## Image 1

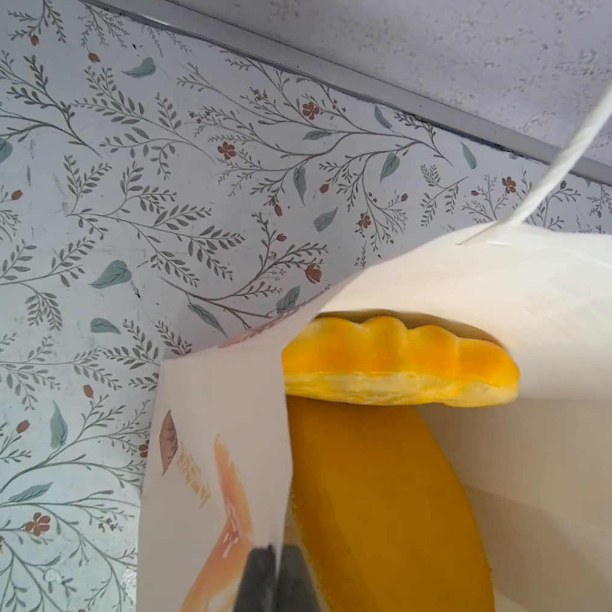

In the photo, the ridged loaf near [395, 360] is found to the right of the gripper.
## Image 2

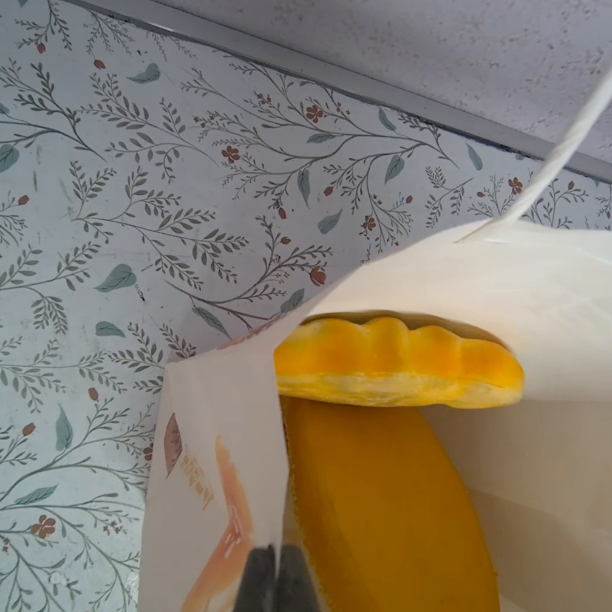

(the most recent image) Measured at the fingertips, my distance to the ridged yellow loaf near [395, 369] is 3.6 inches.
